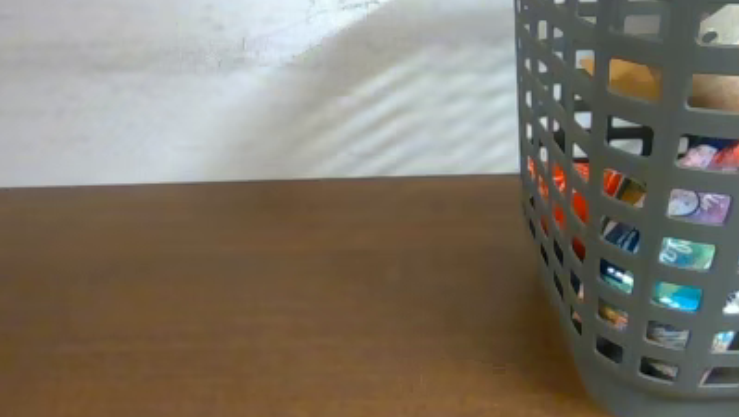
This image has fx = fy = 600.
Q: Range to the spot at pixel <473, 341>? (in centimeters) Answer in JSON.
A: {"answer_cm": 38.4}
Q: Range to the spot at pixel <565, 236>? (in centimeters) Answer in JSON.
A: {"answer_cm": 32.2}
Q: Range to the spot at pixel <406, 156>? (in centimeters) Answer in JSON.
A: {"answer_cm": 62.5}
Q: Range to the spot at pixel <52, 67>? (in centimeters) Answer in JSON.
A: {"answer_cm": 60.4}
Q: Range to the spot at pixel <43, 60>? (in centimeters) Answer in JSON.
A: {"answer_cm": 60.2}
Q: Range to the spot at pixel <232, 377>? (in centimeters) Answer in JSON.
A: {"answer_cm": 36.8}
